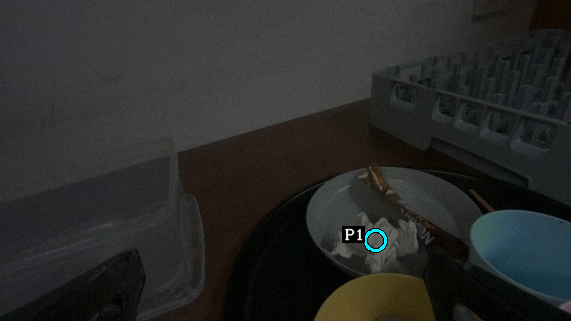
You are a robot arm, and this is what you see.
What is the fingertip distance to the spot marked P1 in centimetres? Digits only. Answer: 20.3
